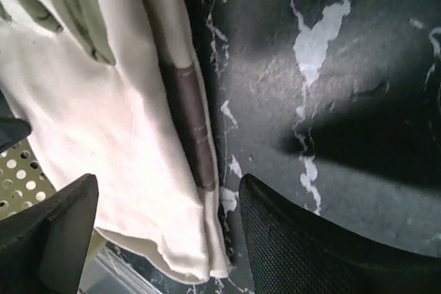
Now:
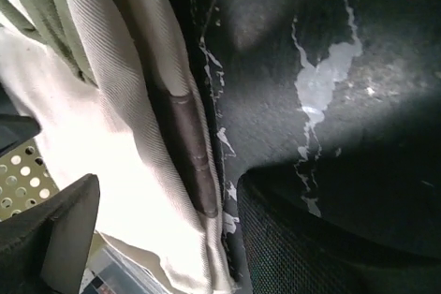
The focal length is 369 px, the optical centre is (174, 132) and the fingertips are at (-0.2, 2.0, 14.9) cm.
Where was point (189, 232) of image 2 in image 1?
[188, 206]
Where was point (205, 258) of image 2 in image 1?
[203, 233]
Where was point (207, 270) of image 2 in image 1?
[204, 245]
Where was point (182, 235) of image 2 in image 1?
[181, 212]
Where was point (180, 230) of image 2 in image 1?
[179, 207]
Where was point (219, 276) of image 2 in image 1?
[216, 254]
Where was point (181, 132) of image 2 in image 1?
[183, 104]
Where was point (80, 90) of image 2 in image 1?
[91, 71]
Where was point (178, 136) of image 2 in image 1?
[181, 109]
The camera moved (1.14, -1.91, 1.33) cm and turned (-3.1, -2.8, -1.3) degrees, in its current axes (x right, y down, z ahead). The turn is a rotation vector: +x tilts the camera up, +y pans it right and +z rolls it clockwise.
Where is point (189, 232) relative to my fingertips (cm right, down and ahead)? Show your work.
In image 1: (188, 206)
Lens distortion: small
With the camera's turn undone = (188, 206) rotated by (3.1, 2.8, 1.3) degrees = (204, 186)
Disparity in y = 186 - 232 = -46 px
Pixels from centre = 186 - 132 = 54 px
Depth = (focal length · move down - pixels from centre · move ahead) / disparity = (369 · (-1.91) - 54 · 1.33) / (-46) = (-704.79 - 71.82) / (-46) = -776.61 / (-46) = 16.9 cm
Right of the camera = (x - centre x) · depth / focal length = (189 - 174) · 16.9 / 369 = 0.7 cm
Down from the camera = (y - centre y) · depth / focal length = (232 - 132) · 16.9 / 369 = 4.6 cm
Offset = (right, down, depth) - fingertips = (0.7, 4.6, 16.9) - (-0.2, 2.0, 14.9) = (0.9, 2.6, 2.0) cm
Between the fingers? no
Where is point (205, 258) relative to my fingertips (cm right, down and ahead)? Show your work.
In image 1: (203, 233)
Lens distortion: small
With the camera's turn undone = (203, 233) rotated by (3.1, 2.8, 1.3) degrees = (219, 213)
Disparity in y = 213 - 258 = -45 px
Pixels from centre = 213 - 132 = 81 px
Depth = (focal length · move down - pixels from centre · move ahead) / disparity = (369 · (-1.91) - 81 · 1.33) / (-45) = (-704.79 - 107.73) / (-45) = -812.52 / (-45) = 18.1 cm
Right of the camera = (x - centre x) · depth / focal length = (205 - 174) · 18.1 / 369 = 1.5 cm
Down from the camera = (y - centre y) · depth / focal length = (258 - 132) · 18.1 / 369 = 6.2 cm
Offset = (right, down, depth) - fingertips = (1.5, 6.2, 18.1) - (-0.2, 2.0, 14.9) = (1.7, 4.2, 3.2) cm
Between the fingers? no
